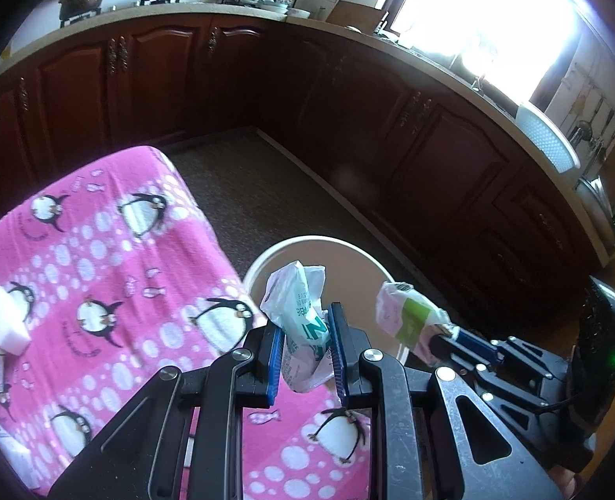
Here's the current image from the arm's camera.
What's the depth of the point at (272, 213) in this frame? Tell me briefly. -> From where the picture was taken, the point at (272, 213) is about 41.2 inches away.
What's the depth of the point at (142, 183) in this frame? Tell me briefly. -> From where the picture was taken, the point at (142, 183) is about 8.5 inches away.
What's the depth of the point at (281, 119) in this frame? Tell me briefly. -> From where the picture was taken, the point at (281, 119) is about 46.4 inches away.
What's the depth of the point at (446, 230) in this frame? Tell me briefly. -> From where the picture was taken, the point at (446, 230) is about 33.3 inches away.
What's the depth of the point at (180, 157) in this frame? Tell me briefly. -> From where the picture was taken, the point at (180, 157) is about 41.9 inches away.
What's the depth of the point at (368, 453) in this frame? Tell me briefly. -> From where the picture was taken, the point at (368, 453) is about 6.0 inches away.
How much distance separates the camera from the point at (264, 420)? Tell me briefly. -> The estimated depth of the point at (264, 420) from the camera is 6.0 inches.
